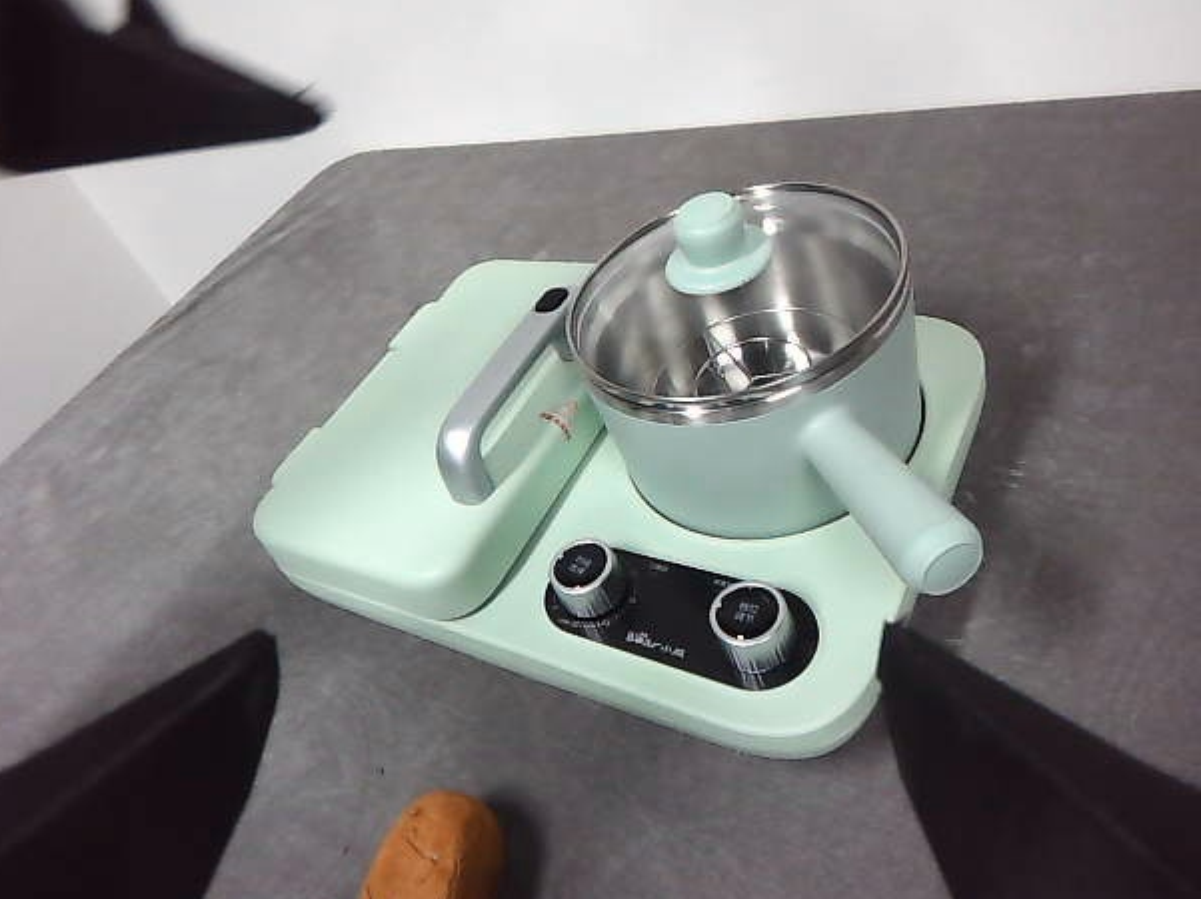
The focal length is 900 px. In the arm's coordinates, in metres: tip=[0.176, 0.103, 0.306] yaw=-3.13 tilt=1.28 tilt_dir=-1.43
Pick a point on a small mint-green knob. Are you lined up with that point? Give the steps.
Small mint-green knob: pixel (724, 252)
Spot straight below the gripper: below the image
Error right in the image ≈ 0.026 m
Error up in the image ≈ 0.274 m
Image right, in the arm's axes = (cos(yaw), sin(yaw)) = (cos(-3.13), sin(-3.13)) = (-1.000, -0.012)
Image up, in the arm's axes = (-sin(yaw), cos(yaw)) = (0.012, -1.000)
Move = error right * image right + error up * image up = 0.026 * (-1.000, -0.012) + 0.274 * (0.012, -1.000) = (-0.023, -0.274) m
New position = tip + move = (0.176, 0.103) + (-0.023, -0.274) = (0.153, -0.171) m
Length of the move = sqrt((-0.023)^2 + (-0.274)^2) = 0.275 m
Lined up (within 0.02 m)? 0.275 >= 0.02, so no
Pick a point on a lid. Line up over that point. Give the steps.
Lid: pixel (754, 294)
Spot straight below the gripper: below the image
Error right in the image ≈ 0.033 m
Error up in the image ≈ 0.291 m
Image right, in the arm's axes = (cos(yaw), sin(yaw)) = (cos(-3.13), sin(-3.13)) = (-1.000, -0.012)
Image up, in the arm's axes = (-sin(yaw), cos(yaw)) = (0.012, -1.000)
Move = error right * image right + error up * image up = 0.033 * (-1.000, -0.012) + 0.291 * (0.012, -1.000) = (-0.030, -0.291) m
New position = tip + move = (0.176, 0.103) + (-0.030, -0.291) = (0.146, -0.188) m
Length of the move = sqrt((-0.030)^2 + (-0.291)^2) = 0.293 m
Lined up already (within 0.02 m)? 0.293 >= 0.02, so no
